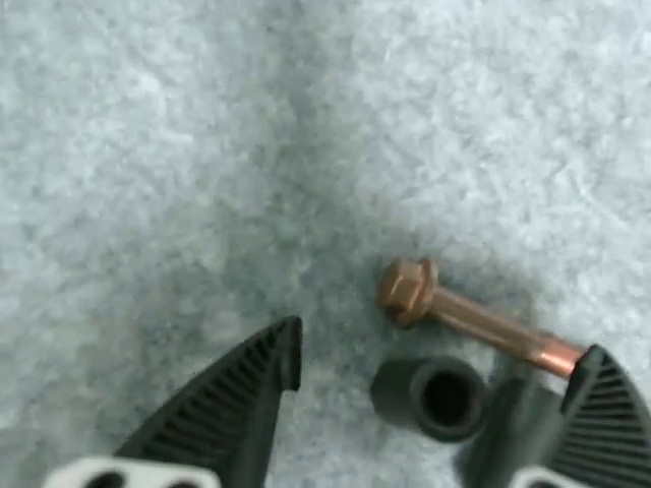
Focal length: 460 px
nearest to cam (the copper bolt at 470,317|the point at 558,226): copper bolt at 470,317
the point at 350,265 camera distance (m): 0.133
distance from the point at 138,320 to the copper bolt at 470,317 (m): 0.088
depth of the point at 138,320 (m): 0.119
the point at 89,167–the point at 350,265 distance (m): 0.078
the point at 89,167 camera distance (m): 0.127
